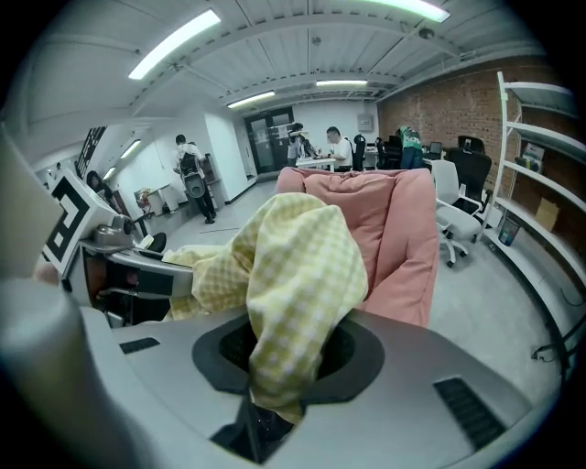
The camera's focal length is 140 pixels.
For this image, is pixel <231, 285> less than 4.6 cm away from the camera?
No
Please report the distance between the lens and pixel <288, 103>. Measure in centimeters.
353.1
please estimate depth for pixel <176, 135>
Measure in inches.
98.2
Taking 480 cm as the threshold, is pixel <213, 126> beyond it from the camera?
No
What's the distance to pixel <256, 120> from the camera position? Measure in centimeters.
413.2
